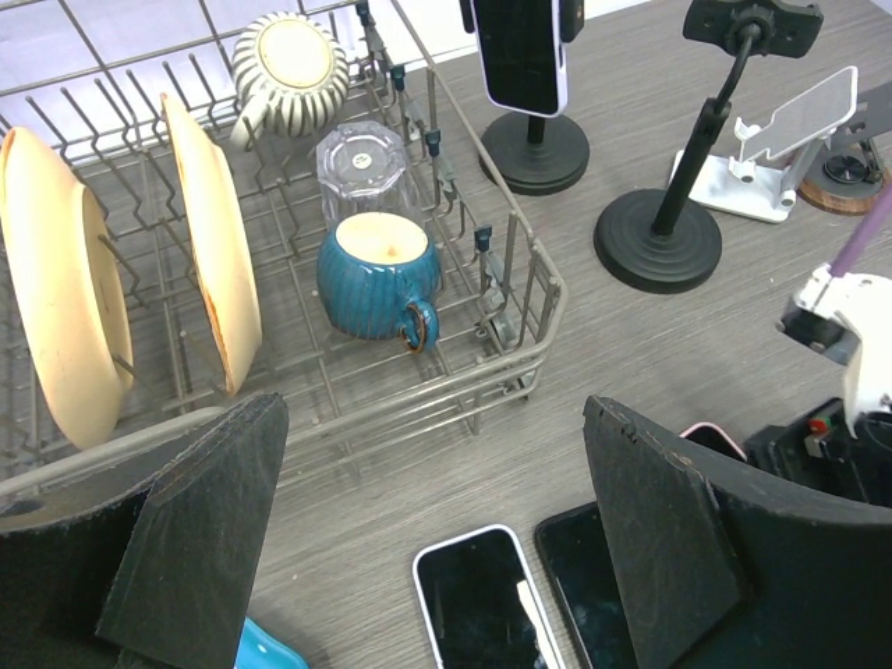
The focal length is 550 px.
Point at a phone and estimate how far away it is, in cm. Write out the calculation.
Location: (481, 605)
Edges: (428, 631), (537, 593)
Apparent size = √((537 − 428)² + (631 − 593)²) = 115 px
Physical size ≈ 7.5 cm
Depth = focal length × physical size / apparent size = 550 × 7.5 / 115 = 35.9 cm
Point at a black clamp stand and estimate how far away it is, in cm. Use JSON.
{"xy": [658, 240], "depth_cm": 48.0}
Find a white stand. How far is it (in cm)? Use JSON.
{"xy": [732, 184], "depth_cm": 52.0}
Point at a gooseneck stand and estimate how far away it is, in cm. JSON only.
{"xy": [540, 154], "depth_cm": 53.8}
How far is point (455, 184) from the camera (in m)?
0.45
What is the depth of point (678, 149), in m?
0.56
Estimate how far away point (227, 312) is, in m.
0.29
